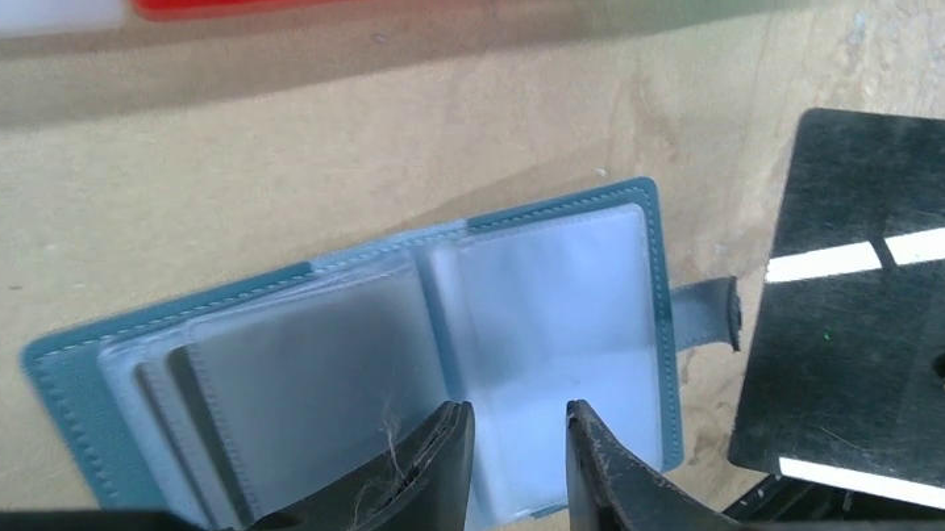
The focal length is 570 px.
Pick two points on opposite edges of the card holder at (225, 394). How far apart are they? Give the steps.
Real span ~ 16.7 cm
Edges: (81, 465), (737, 312)
Span in the image = sqrt((737 - 81)**2 + (465 - 312)**2) = 674 px
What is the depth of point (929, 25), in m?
0.29
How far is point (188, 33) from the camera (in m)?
0.12
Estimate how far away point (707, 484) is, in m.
0.26
